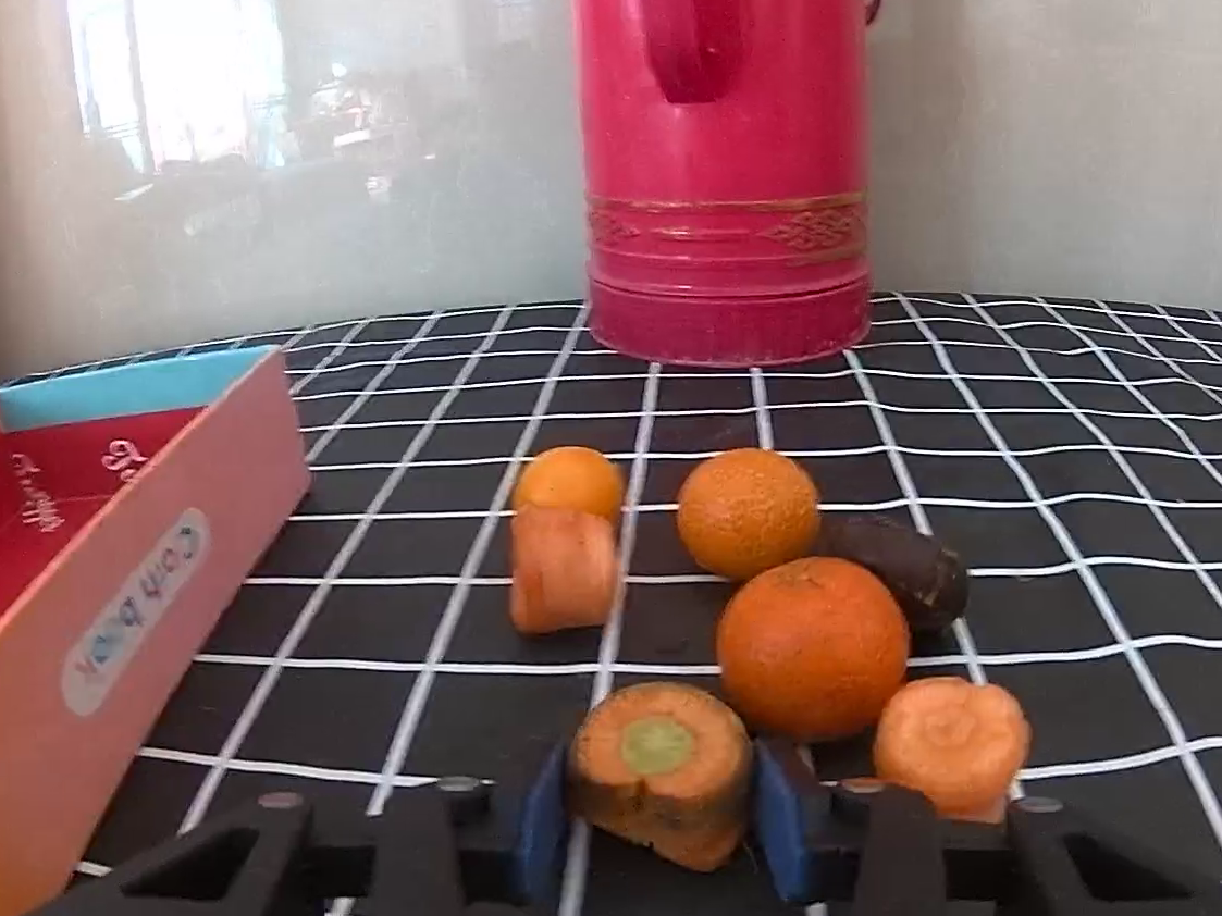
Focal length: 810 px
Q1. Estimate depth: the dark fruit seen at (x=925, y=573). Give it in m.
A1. 0.180 m.

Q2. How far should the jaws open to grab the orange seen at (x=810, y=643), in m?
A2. 0.040 m.

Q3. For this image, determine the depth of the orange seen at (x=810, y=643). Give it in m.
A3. 0.157 m.

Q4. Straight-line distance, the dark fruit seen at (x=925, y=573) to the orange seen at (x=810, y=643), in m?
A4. 0.041 m.

